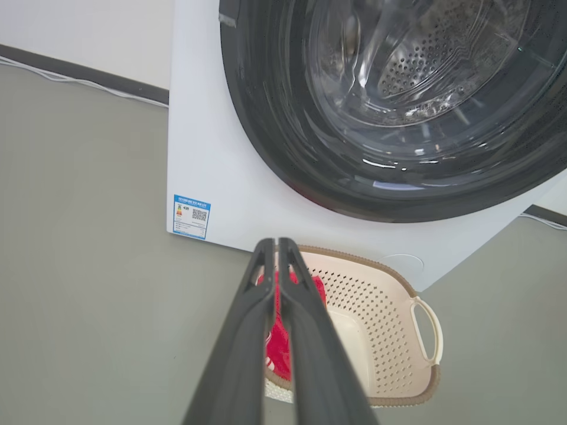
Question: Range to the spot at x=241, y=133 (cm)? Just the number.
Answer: 42.5

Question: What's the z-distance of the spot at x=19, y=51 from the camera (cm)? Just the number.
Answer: 79.4

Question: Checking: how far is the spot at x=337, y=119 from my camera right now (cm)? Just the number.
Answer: 41.7

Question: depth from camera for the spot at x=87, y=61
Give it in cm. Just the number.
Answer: 80.7

